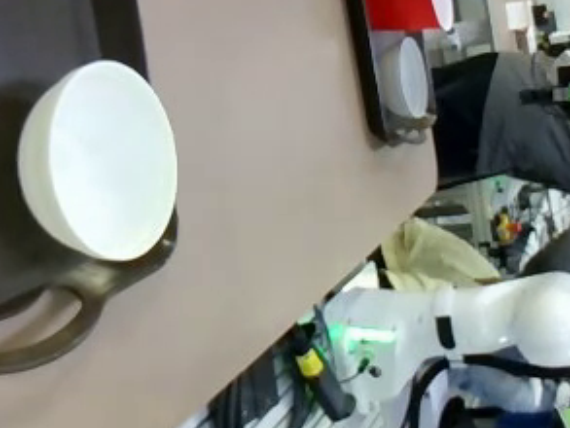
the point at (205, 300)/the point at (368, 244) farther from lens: point at (368, 244)
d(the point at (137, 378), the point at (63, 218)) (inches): 7.3
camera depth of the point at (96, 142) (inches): 15.7
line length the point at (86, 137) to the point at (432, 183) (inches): 36.0
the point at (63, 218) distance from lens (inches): 13.7
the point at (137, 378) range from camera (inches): 19.4
